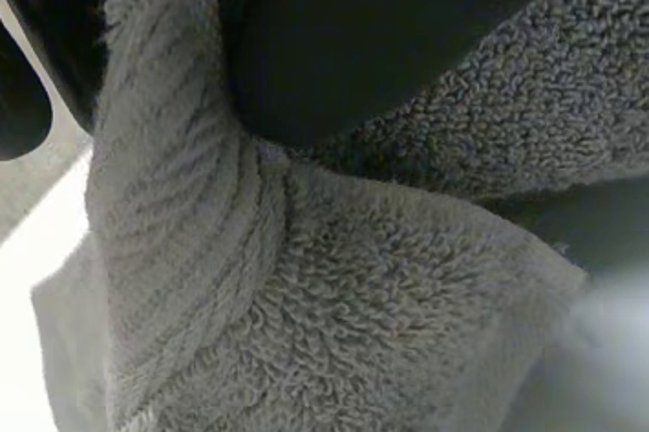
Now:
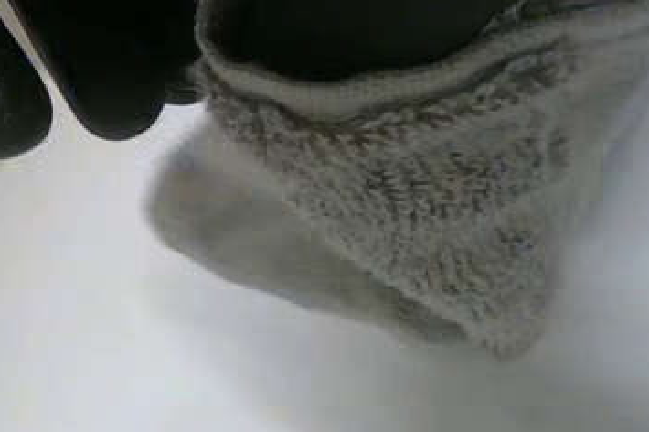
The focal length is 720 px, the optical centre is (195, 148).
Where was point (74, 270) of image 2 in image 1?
[24, 381]
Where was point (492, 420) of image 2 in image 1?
out of view
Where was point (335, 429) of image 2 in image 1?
out of view
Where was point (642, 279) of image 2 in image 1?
out of view
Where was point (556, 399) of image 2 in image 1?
out of view
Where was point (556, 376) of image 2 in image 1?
out of view
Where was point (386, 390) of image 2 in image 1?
out of view
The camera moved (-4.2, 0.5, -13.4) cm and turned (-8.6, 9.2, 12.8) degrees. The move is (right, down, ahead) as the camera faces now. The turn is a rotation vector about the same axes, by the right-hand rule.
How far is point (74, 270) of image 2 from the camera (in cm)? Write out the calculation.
Match in image 1: (24, 381)
Lens distortion: small
With the camera's turn undone = (24, 381) rotated by (8.6, -9.2, -12.8) degrees = (-48, 319)
Parallax in x = -48 − 74 = -122 px
Pixels from centre = -48 − 195 = -243 px
Depth = (focal length × move right − pixels from centre × move ahead) ÷ parallax = (720 × (-4.2) − (-243) × (-13.4)) ÷ (-122) = (-3024 − 3256.2) ÷ (-122) = -6280.2 ÷ (-122) = 51.5 cm
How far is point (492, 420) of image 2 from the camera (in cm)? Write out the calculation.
Match in image 1: out of view, so can't triangulate
Depth ≈ 23.8 cm
